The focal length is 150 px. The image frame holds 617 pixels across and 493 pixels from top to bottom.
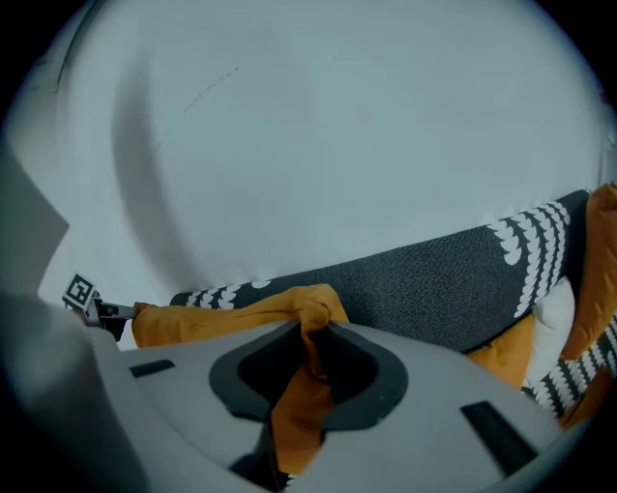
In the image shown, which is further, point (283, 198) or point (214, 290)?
point (214, 290)

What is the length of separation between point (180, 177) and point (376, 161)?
277mm

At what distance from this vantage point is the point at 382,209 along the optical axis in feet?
0.524

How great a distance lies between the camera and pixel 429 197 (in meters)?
0.141

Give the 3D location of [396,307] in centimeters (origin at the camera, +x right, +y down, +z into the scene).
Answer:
(10.7, 7.5, 15.4)

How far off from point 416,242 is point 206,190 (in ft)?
0.996

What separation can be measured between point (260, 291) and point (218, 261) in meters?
0.102

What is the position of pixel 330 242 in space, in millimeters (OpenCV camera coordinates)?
(29, -6, 192)

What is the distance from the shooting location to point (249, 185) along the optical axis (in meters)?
0.169

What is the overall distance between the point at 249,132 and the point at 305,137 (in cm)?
6.7

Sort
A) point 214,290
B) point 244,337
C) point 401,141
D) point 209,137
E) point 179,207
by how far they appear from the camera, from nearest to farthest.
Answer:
point 244,337, point 401,141, point 209,137, point 179,207, point 214,290

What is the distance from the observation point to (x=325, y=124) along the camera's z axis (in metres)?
0.125

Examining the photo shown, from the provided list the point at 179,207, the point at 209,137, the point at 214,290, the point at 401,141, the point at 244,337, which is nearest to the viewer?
the point at 244,337

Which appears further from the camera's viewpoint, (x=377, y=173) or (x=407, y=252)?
(x=407, y=252)

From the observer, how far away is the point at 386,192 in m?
0.150

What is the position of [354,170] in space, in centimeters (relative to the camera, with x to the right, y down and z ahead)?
(5.0, -8.3, 14.5)

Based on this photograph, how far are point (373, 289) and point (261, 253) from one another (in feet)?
0.546

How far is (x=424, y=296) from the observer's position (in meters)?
0.143

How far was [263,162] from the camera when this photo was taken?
0.504 ft

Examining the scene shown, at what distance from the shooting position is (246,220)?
0.195 m

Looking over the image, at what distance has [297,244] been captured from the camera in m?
0.201

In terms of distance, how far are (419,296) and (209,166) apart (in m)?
0.317

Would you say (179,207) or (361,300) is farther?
(179,207)
